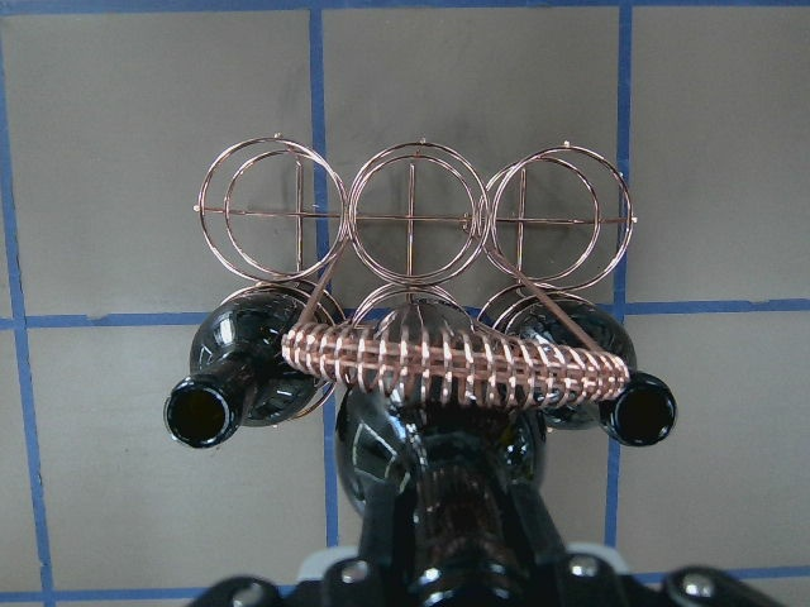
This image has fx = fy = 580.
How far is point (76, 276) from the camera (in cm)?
46.2
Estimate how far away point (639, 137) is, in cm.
45.8
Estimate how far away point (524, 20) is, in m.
0.444
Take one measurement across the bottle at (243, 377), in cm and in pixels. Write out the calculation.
Physical size ≈ 6.7 cm
Endpoints: (218, 307), (260, 425)
Apparent size = √((260 - 218)² + (425 - 307)²) = 125 px
